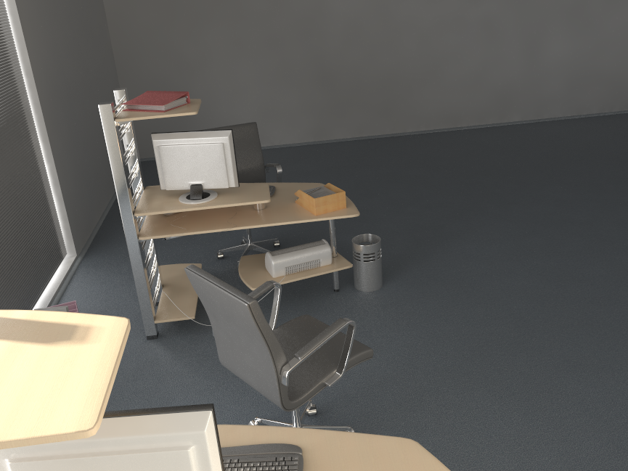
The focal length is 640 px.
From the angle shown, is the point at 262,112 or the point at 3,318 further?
the point at 262,112

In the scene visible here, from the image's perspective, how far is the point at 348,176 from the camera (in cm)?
716

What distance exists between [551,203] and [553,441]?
330 cm

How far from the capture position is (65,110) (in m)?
5.69

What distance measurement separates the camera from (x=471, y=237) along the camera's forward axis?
539 cm

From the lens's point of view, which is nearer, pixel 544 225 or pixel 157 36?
pixel 544 225

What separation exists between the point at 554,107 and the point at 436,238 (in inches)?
171

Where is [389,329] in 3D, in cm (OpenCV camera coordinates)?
(49, 61, 416)

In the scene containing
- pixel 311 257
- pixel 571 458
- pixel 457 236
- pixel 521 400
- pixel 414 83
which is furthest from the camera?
pixel 414 83

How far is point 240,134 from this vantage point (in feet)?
17.3

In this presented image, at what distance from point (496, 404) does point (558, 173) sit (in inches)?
158

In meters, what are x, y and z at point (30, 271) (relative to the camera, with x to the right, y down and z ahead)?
(-2.04, 0.26, 4.65)

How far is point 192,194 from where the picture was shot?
4.08m

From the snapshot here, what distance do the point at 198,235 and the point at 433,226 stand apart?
213 centimetres

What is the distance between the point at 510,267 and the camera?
4840 mm

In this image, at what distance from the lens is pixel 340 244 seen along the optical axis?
5475mm

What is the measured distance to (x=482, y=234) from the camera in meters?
5.44

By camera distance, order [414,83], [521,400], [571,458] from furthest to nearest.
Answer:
[414,83] → [521,400] → [571,458]

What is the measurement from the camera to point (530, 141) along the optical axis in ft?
26.0

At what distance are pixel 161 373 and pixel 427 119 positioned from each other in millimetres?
5817

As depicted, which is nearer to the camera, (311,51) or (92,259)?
(92,259)

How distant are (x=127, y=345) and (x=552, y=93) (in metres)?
6.78

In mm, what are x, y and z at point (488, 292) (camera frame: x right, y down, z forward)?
(1224, 402, 4508)
